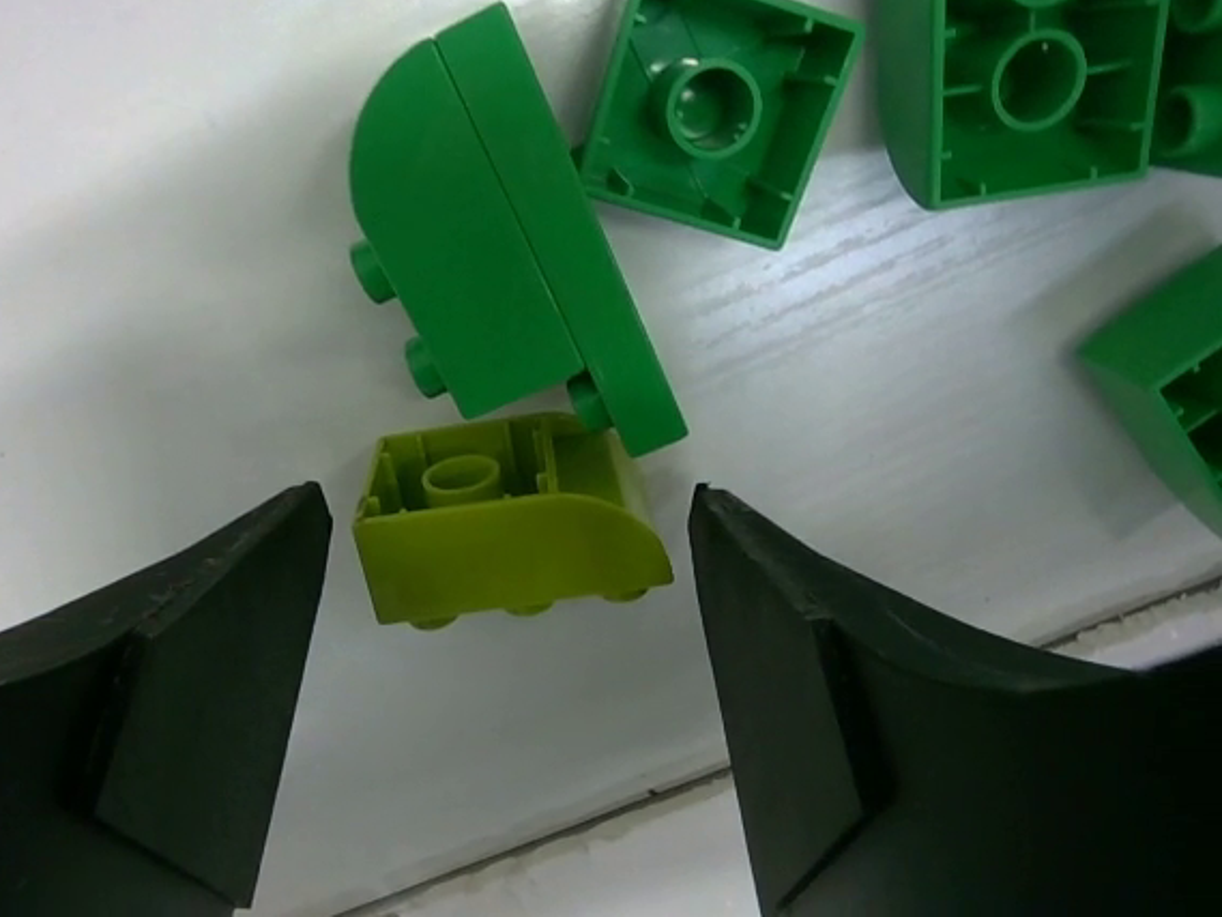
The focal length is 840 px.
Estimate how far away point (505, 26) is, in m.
0.10
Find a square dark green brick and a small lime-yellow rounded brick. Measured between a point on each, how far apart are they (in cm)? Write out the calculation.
Square dark green brick: pixel (718, 102), depth ≈ 12.1 cm
Small lime-yellow rounded brick: pixel (514, 552), depth ≈ 13.0 cm
Offset across the image ≈ 7.3 cm
Depth offset = 13.0 - 12.1 = 0.9 cm
Total distance = √(offset across the image² + depth offset²) = √(7.3² + 0.9²) = 7.4 cm
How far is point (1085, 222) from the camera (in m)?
0.14
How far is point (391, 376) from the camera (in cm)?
14.8
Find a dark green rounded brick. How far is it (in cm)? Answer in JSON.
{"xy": [492, 241], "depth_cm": 11.0}
